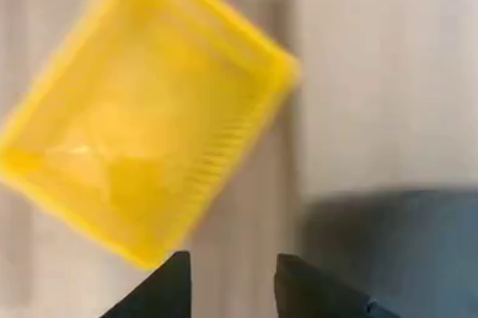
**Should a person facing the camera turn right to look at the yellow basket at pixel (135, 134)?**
Yes

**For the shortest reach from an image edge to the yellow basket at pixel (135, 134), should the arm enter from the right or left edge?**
Left

